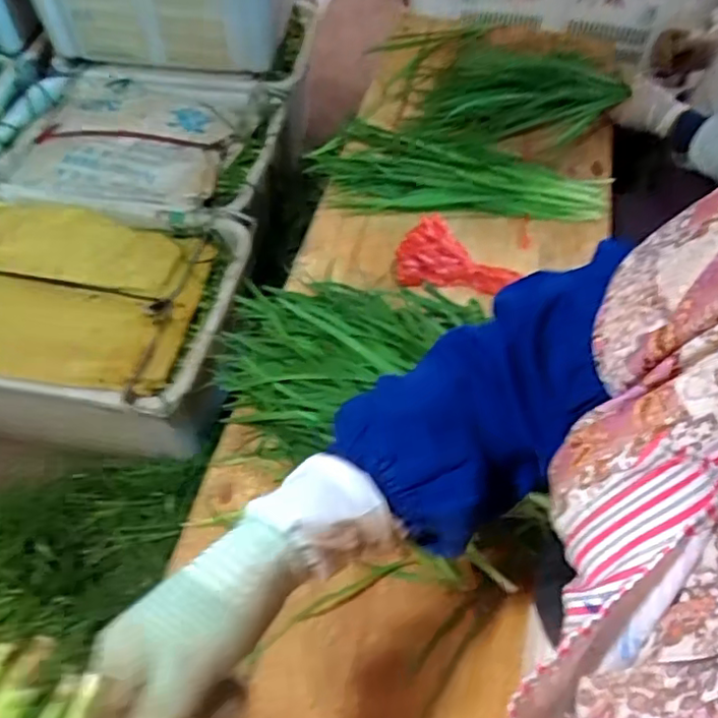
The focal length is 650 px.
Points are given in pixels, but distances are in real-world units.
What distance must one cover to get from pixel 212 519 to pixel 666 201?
120.8 cm

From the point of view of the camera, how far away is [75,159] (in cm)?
162.7

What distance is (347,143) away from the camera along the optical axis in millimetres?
1204

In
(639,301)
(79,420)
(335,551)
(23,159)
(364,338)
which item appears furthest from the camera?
(23,159)

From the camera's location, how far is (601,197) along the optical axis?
3.507 ft

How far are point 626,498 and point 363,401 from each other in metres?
0.170

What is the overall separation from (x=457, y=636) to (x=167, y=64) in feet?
6.264

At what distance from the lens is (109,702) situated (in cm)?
29.9

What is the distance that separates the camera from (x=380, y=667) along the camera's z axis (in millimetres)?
658

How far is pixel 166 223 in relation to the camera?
149.7 centimetres

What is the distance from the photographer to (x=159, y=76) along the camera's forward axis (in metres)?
1.961

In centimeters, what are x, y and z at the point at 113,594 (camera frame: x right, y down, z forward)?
(-48.0, 46.0, 127.9)

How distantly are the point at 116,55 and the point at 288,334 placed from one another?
1.562 meters

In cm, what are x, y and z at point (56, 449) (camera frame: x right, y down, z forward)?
(-68.5, 20.4, 148.0)

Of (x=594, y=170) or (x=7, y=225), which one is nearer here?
(x=594, y=170)

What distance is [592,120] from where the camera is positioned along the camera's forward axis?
1177 mm

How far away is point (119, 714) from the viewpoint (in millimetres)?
300

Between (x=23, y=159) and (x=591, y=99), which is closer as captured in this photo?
(x=591, y=99)

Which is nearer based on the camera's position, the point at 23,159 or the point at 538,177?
the point at 538,177

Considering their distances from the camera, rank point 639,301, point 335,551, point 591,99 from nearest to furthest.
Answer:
point 639,301
point 335,551
point 591,99

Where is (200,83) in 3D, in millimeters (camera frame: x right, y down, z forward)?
(-471, -819, 1948)

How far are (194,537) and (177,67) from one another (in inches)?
67.31

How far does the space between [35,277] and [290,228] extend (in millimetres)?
669
